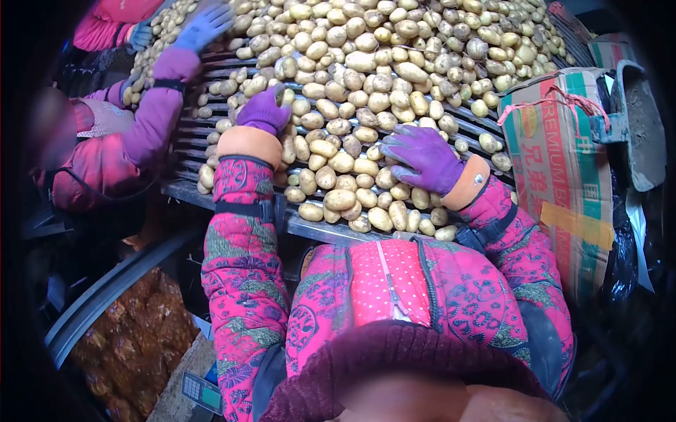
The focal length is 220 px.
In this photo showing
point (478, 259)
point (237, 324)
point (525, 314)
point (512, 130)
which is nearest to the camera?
point (525, 314)

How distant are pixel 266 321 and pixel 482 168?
36.8cm

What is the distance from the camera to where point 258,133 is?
271 millimetres

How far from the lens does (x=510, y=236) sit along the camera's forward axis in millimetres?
276

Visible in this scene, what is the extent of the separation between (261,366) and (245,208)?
0.680ft

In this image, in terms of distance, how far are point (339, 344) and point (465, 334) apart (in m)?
0.113

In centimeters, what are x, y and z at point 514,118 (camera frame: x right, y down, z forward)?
(31.9, -18.4, 29.4)

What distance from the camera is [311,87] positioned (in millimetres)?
363

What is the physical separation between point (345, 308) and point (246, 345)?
11.9cm

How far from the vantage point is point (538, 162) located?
0.258 metres

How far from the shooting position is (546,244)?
9.42 inches

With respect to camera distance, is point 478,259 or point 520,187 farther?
point 520,187

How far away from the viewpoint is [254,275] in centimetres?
26.7

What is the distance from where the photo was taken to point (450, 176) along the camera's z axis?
0.999ft

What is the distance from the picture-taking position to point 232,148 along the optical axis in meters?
0.264

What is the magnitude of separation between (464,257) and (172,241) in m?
1.115

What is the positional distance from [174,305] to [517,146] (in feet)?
7.306

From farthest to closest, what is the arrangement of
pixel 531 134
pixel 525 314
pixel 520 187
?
pixel 520 187 > pixel 531 134 > pixel 525 314

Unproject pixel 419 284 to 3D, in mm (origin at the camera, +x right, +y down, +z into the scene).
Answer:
(77, 77, 219)

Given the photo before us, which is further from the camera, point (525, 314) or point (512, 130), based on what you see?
point (512, 130)

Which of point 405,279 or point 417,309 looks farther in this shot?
point 405,279

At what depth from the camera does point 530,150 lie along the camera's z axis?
0.272m

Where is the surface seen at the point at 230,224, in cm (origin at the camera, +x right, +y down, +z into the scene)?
(-15.9, 1.4, 26.0)
